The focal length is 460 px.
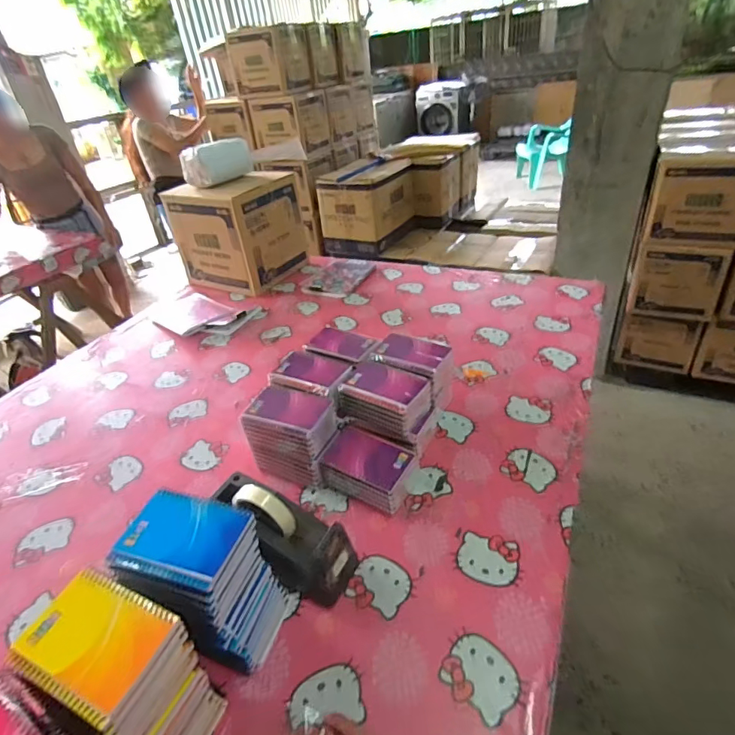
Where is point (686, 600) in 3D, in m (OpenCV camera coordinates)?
(0.909, 0.663, 1.370)

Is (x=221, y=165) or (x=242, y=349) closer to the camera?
(x=242, y=349)

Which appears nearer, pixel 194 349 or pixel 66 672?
pixel 66 672

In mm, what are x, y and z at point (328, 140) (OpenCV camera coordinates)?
(-225, -1276, 2501)

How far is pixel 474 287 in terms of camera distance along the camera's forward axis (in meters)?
1.284

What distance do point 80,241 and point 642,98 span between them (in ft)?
7.756

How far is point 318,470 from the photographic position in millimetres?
731

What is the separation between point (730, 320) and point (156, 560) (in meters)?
2.082

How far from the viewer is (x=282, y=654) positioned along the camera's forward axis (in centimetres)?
55.8

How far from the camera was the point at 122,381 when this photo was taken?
105.6 centimetres

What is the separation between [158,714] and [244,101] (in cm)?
256.3

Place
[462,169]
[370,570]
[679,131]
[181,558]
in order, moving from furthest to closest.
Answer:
[462,169], [679,131], [370,570], [181,558]

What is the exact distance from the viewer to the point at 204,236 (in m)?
1.303

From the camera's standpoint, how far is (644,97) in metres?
1.561

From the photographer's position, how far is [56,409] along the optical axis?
3.322ft

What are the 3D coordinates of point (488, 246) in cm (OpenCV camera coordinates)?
(61.8, -62.9, 236.4)

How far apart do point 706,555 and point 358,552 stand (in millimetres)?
1379

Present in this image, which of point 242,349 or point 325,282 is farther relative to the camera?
point 325,282

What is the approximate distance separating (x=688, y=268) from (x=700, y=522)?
893 millimetres

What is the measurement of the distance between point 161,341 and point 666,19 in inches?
70.58

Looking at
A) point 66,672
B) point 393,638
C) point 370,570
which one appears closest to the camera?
point 66,672

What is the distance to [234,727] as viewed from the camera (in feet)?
1.627

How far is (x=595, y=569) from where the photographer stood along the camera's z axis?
4.712 feet
